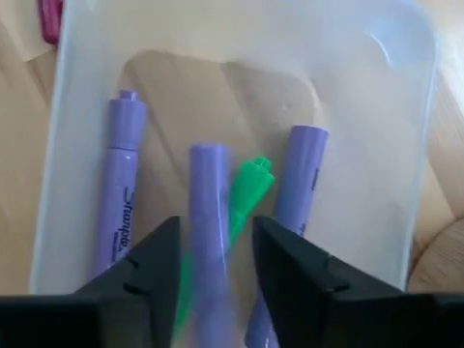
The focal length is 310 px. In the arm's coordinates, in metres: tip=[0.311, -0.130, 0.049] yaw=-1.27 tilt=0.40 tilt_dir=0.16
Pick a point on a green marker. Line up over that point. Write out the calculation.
Green marker: at (254, 180)
Going straight down, the gripper lands at: (204, 213)
Error right in the picture ≈ 0.021 m
Error up in the picture ≈ 0.018 m
Picture right, in the arm's axes = (cos(yaw), sin(yaw)) = (cos(-1.27), sin(-1.27)) = (0.296, -0.955)
Picture up, in the arm's axes = (-sin(yaw), cos(yaw)) = (0.955, 0.296)
Move = error right * picture right + error up * picture up = 0.021 * (0.296, -0.955) + 0.018 * (0.955, 0.296) = (0.023, -0.015) m
New position = tip + move = (0.311, -0.130) + (0.023, -0.015) = (0.334, -0.145) m
Distance to move = sqrt(0.023^2 + (-0.015)^2) = 0.027 m
Lined up before the move (within 0.02 m)? 0.027 >= 0.02, so no
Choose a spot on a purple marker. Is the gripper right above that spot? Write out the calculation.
Purple marker: at (128, 109)
Going straight down, the gripper lands at: (204, 213)
Error right in the picture ≈ -0.038 m
Error up in the picture ≈ 0.049 m
Picture right, in the arm's axes = (cos(yaw), sin(yaw)) = (cos(-1.27), sin(-1.27)) = (0.296, -0.955)
Picture up, in the arm's axes = (-sin(yaw), cos(yaw)) = (0.955, 0.296)
Move = error right * picture right + error up * picture up = -0.038 * (0.296, -0.955) + 0.049 * (0.955, 0.296) = (0.036, 0.051) m
New position = tip + move = (0.311, -0.130) + (0.036, 0.051) = (0.347, -0.079) m
Distance to move = sqrt(0.036^2 + 0.051^2) = 0.062 m
Lined up (within 0.02 m)? 0.062 >= 0.02, so no
